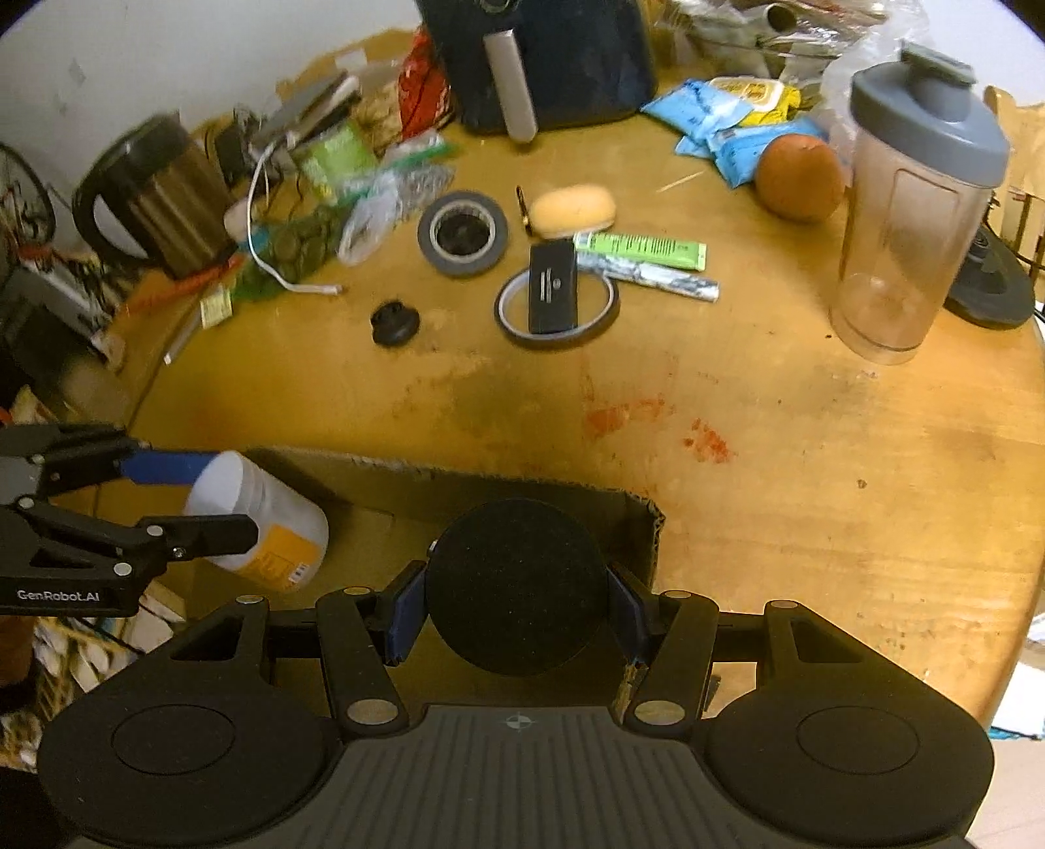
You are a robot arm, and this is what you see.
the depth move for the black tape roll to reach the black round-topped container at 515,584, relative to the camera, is closer
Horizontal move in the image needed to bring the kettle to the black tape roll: right.
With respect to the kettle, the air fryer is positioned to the right in the frame.
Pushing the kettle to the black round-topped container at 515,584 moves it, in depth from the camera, closer
